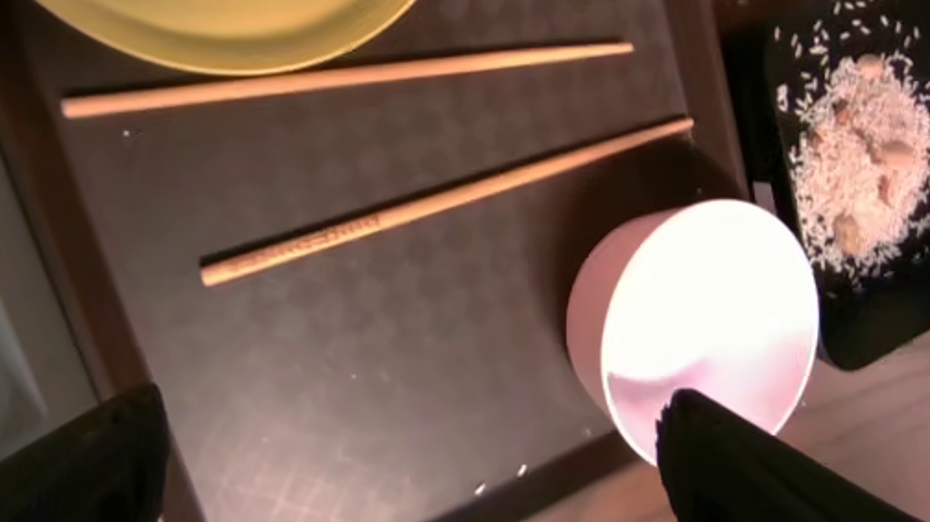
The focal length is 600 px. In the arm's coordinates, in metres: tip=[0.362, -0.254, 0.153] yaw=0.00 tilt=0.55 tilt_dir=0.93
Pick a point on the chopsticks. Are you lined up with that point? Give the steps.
Chopsticks: pixel (397, 216)
Spot straight below the gripper: (280, 280)
Error right in the image ≈ 0.049 m
Error up in the image ≈ 0.026 m
Image right, in the arm's axes = (cos(yaw), sin(yaw)) = (cos(0.00), sin(0.00)) = (1.000, 0.000)
Image up, in the arm's axes = (-sin(yaw), cos(yaw)) = (0.000, 1.000)
Move = error right · image right + error up · image up = 0.049 · (1.000, 0.000) + 0.026 · (0.000, 1.000) = (0.049, 0.026) m
Goal = tip + move = (0.362, -0.254) + (0.049, 0.026) = (0.411, -0.228) m
Distance to move = √(0.049² + 0.026²) = 0.055 m
Lined up (within 0.02 m)? 0.055 ≥ 0.02, so no
